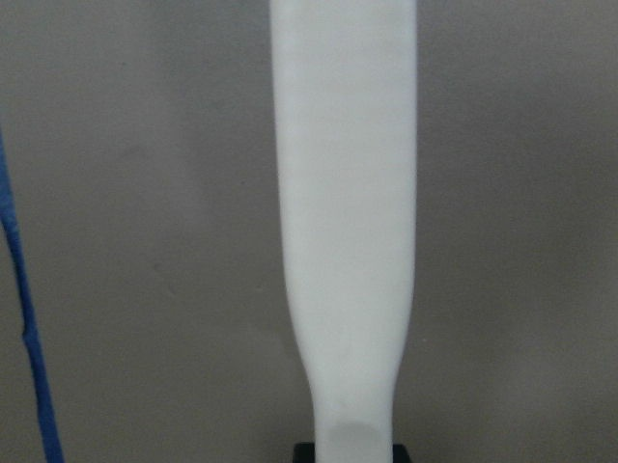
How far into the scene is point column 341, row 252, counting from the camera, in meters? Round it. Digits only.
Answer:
0.11
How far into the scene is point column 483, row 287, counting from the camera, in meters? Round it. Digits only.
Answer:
0.21
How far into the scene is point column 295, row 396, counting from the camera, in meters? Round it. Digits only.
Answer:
0.23
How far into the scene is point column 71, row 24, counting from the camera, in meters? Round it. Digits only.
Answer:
0.21
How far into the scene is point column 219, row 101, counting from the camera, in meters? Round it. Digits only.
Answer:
0.21
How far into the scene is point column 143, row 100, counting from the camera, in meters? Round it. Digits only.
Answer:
0.21
